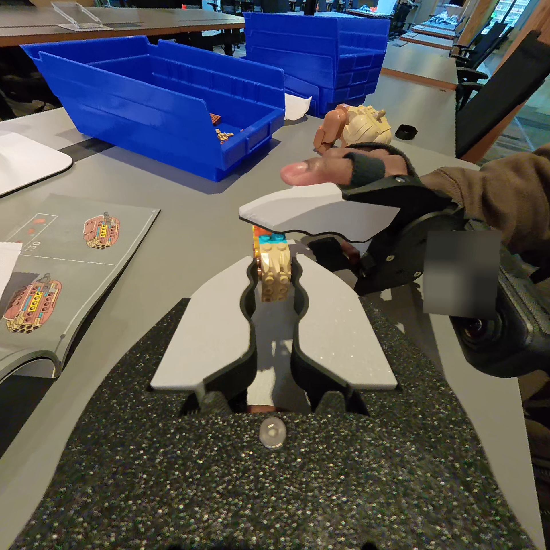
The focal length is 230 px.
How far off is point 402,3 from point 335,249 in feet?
23.772

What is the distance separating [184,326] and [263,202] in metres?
0.076

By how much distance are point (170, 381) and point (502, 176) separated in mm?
331

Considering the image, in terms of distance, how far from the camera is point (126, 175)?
1.055 ft

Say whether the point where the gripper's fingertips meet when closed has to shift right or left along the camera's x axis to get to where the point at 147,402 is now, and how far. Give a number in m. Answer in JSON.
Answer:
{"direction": "left", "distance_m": 0.032}

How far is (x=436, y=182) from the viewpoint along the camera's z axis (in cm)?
22.0

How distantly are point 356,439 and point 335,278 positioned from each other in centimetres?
6.6

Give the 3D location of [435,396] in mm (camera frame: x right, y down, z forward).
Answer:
(42, 32, 60)

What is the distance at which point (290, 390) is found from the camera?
0.174 meters

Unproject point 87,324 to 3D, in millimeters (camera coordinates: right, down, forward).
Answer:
(-153, 40, 188)

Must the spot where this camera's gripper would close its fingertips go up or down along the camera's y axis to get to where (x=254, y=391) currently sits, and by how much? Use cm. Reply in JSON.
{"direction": "down", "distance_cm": 9.6}

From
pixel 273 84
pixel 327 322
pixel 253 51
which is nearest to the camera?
pixel 327 322

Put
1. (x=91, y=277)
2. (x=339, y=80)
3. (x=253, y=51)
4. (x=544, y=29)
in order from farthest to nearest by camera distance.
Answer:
1. (x=544, y=29)
2. (x=253, y=51)
3. (x=339, y=80)
4. (x=91, y=277)

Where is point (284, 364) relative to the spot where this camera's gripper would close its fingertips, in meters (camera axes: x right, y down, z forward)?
(0.008, 0.081, 0.041)

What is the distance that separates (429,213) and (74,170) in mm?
422

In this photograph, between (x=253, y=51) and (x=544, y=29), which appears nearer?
(x=253, y=51)

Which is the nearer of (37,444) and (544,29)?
(37,444)

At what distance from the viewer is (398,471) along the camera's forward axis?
4.4 centimetres

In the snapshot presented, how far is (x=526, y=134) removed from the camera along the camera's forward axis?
318.6cm

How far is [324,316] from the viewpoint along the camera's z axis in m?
0.085

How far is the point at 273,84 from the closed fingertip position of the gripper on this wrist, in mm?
390

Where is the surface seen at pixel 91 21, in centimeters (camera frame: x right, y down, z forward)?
(-104.1, -143.7, 130.7)

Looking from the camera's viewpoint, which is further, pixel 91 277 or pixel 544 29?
pixel 544 29

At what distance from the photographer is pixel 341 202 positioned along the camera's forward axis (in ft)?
0.406

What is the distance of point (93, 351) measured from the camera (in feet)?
0.577

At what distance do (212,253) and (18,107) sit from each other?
8.585ft

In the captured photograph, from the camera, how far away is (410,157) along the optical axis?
1.505 ft
